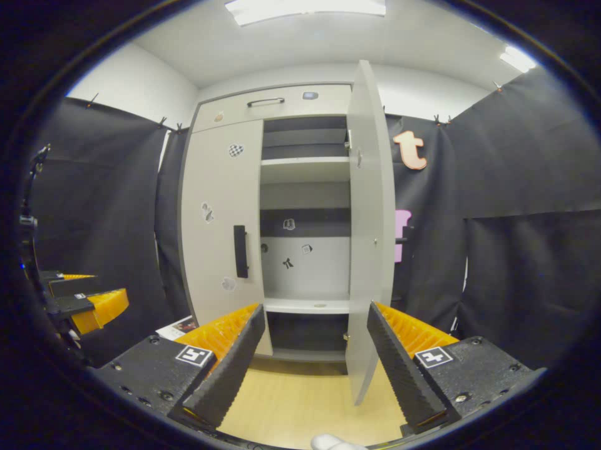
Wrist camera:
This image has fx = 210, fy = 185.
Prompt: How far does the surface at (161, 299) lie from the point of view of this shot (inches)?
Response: 35.6 inches

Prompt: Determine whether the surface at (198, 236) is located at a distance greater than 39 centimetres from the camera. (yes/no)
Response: yes

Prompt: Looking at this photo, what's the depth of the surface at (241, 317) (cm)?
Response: 12.3 centimetres

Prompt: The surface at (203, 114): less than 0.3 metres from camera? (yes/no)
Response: no

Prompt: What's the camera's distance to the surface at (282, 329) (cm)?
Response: 71.8 centimetres

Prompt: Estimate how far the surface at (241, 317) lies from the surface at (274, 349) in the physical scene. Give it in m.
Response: 0.630 metres

